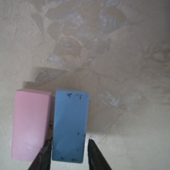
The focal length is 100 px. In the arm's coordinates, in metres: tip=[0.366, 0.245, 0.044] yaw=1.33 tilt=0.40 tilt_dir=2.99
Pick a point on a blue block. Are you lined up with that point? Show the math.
Blue block: pixel (70, 125)
Going straight down, the gripper lands at: (68, 147)
Gap right in the picture ≈ 0.002 m
Gap up in the picture ≈ 0.022 m
Picture right, in the arm's axes = (cos(yaw), sin(yaw)) = (cos(1.33), sin(1.33)) = (0.238, 0.971)
Picture up, in the arm's axes = (-sin(yaw), cos(yaw)) = (-0.971, 0.238)
Move = gap right · picture right + gap up · picture up = 0.002 · (0.238, 0.971) + 0.022 · (-0.971, 0.238) = (-0.021, 0.007) m
New position = tip + move = (0.366, 0.245) + (-0.021, 0.007) = (0.345, 0.252) m
Length of the move = √((-0.021)² + 0.007²) = 0.022 m
Lined up (within 0.02 m)? 0.022 ≥ 0.02, so no
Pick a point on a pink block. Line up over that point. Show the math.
Pink block: pixel (29, 124)
Going straight down, the gripper lands at: (68, 147)
Gap right in the picture ≈ -0.033 m
Gap up in the picture ≈ 0.023 m
Picture right, in the arm's axes = (cos(yaw), sin(yaw)) = (cos(1.33), sin(1.33)) = (0.238, 0.971)
Picture up, in the arm's axes = (-sin(yaw), cos(yaw)) = (-0.971, 0.238)
Move = gap right · picture right + gap up · picture up = -0.033 · (0.238, 0.971) + 0.023 · (-0.971, 0.238) = (-0.030, -0.027) m
New position = tip + move = (0.366, 0.245) + (-0.030, -0.027) = (0.336, 0.218) m
Length of the move = √((-0.030)² + (-0.027)²) = 0.040 m
Lined up before the move (within 0.02 m)? 0.040 ≥ 0.02, so no
